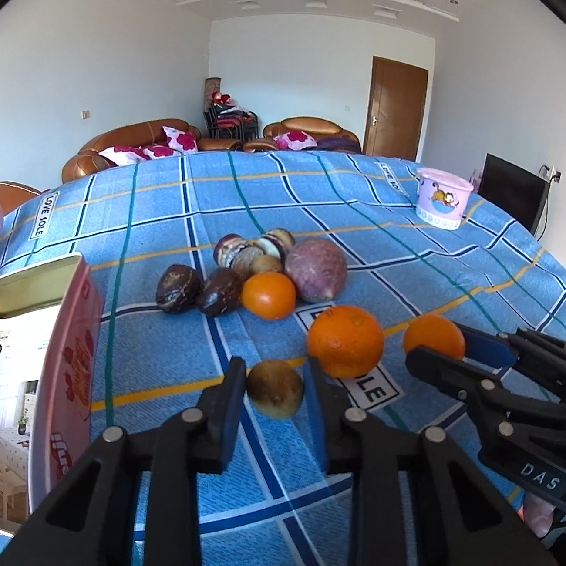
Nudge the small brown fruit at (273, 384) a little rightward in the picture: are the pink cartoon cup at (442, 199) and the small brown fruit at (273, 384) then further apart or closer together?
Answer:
Closer together
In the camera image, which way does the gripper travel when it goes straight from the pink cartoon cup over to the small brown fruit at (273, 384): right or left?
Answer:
Left
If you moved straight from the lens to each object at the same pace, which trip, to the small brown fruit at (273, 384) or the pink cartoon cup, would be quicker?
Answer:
The small brown fruit
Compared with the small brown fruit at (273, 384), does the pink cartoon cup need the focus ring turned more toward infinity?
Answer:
Yes
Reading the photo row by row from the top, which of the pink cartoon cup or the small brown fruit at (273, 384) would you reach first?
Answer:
The pink cartoon cup
